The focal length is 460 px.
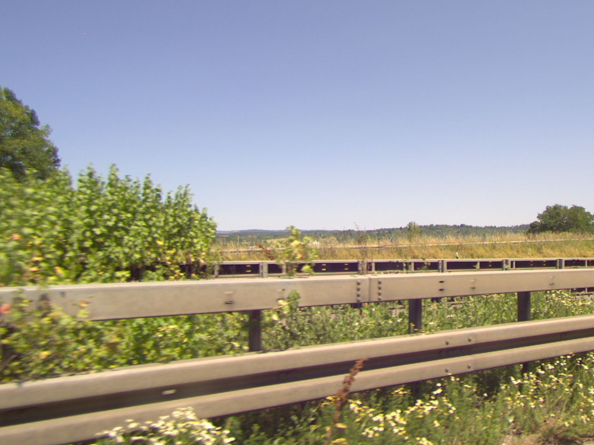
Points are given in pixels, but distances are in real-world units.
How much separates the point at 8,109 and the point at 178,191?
80434 mm

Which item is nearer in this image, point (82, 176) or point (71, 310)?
point (71, 310)

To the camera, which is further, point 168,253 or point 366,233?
point 366,233

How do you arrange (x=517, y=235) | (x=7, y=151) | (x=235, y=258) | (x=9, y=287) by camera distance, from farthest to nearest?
(x=7, y=151)
(x=517, y=235)
(x=235, y=258)
(x=9, y=287)

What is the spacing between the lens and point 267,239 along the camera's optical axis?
3.00 meters

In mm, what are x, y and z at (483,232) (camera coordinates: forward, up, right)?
(37116, -796, 15908)

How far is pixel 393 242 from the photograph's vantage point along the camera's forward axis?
31215 mm

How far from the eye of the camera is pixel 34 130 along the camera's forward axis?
7749 cm

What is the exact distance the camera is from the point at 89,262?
321 cm

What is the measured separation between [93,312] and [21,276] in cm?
51

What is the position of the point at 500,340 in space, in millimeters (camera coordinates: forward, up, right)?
(3551, -936, 1671)

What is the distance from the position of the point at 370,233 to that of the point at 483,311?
2815 cm

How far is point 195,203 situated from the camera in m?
5.00

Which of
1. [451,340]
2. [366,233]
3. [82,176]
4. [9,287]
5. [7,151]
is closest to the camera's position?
[9,287]

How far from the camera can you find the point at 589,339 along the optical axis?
3.88 metres

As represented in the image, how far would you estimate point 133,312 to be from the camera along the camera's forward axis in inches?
103

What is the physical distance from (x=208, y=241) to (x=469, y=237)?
33123 mm

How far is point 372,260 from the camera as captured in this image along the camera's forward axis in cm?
2896

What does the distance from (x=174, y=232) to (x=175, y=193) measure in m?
0.41

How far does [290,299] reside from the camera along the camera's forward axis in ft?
9.80

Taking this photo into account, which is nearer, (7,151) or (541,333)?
(541,333)

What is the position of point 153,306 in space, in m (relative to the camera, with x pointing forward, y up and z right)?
(2.67, -0.46, -0.79)

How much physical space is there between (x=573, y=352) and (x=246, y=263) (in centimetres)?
361
